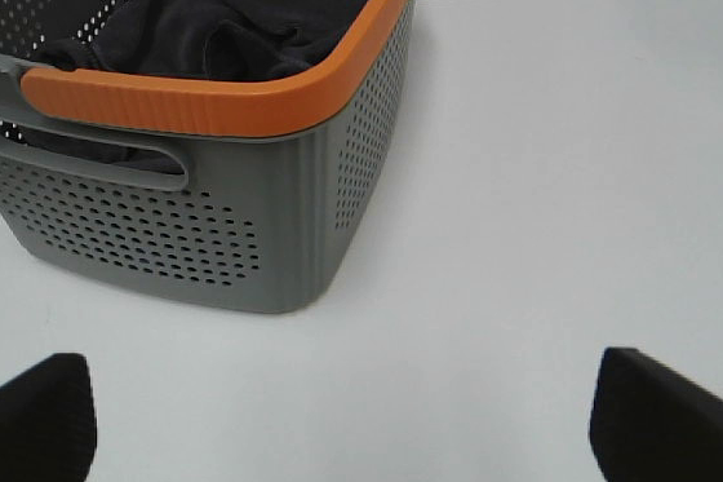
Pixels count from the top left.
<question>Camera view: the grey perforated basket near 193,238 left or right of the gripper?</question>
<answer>left</answer>
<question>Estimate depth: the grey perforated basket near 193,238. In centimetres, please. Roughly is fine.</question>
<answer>36 cm</answer>
